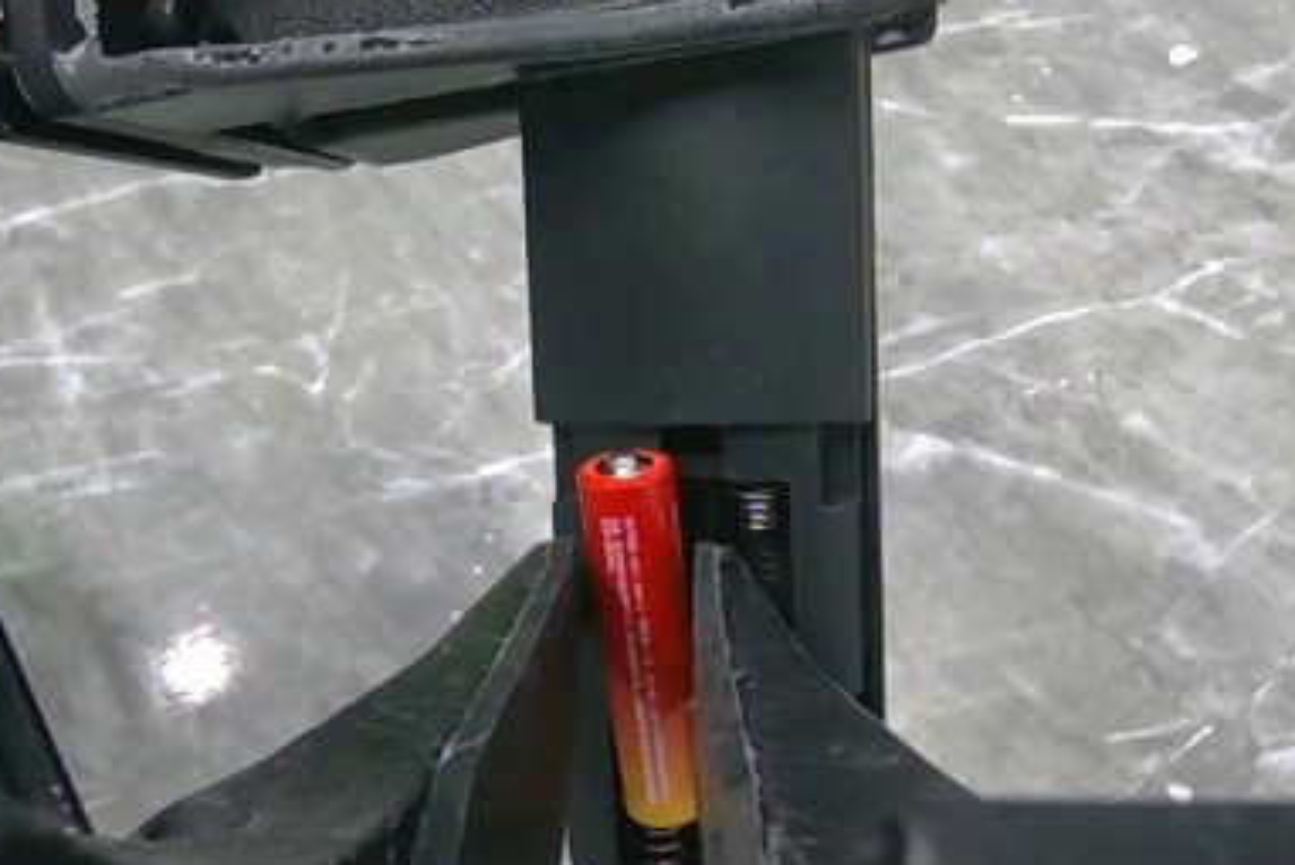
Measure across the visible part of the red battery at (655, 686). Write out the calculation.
True size ≈ 4.3 cm
Edges: (622, 454), (676, 830)
Size in pixels = √((676 − 622)² + (830 − 454)²) = 380 px
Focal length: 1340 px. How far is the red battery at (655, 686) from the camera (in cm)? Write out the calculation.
Distance = focal length × true size / size in pixels = 1340 × 4.3 / 380 = 15.2 cm
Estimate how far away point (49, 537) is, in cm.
41.7
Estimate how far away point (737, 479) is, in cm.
14.3
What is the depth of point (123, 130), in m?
0.14
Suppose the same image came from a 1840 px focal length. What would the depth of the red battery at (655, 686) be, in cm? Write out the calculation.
Distance = focal length × true size / size in pixels = 1840 × 4.3 / 380 = 20.8 cm
